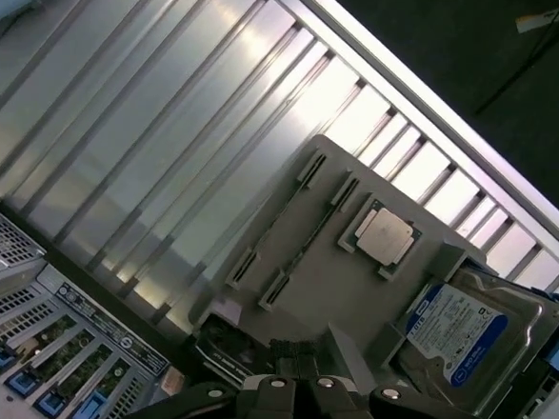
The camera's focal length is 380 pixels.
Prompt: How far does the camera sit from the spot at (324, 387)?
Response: 10.6cm

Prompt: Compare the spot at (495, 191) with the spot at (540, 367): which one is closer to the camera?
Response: the spot at (540, 367)

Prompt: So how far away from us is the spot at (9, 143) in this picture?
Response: 33.9cm

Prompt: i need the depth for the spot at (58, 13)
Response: 33.5cm

